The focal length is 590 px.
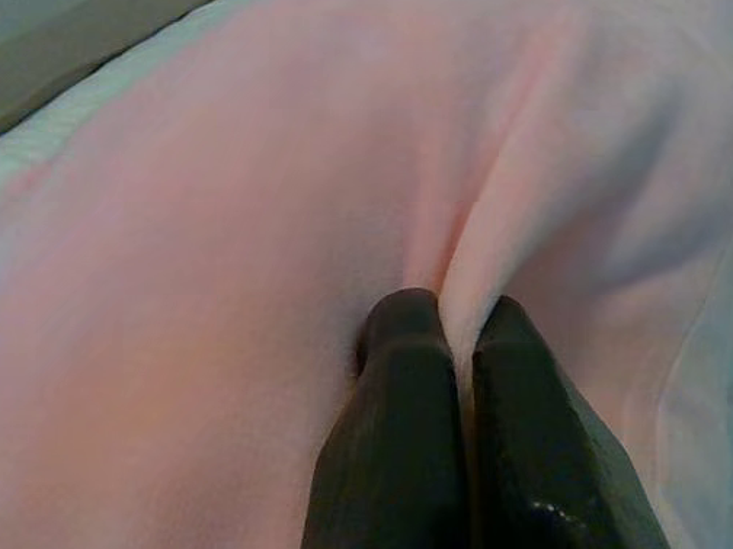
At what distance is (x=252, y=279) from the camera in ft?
0.302

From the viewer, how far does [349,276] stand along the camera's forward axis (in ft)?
0.322

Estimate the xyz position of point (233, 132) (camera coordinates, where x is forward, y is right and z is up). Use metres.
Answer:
(0.111, -0.024, 0.026)

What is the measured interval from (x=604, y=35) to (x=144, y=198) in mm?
110

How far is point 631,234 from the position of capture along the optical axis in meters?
0.122

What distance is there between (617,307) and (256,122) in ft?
0.272

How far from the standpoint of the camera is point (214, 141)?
0.110 meters

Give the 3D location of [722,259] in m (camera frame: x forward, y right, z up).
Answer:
(0.145, 0.090, 0.004)

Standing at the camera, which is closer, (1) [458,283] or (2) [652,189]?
(1) [458,283]

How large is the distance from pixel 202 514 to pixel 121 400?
1.9 cm

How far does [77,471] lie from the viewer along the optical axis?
78 mm

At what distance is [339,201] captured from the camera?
0.340 ft

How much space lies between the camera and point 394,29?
0.132 metres

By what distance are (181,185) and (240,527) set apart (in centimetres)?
5.8

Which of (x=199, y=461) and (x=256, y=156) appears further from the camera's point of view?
(x=256, y=156)

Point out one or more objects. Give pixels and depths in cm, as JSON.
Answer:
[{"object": "pink fabric", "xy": [373, 170], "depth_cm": 10.8}]

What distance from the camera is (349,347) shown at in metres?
0.094

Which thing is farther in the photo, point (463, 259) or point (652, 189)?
point (652, 189)
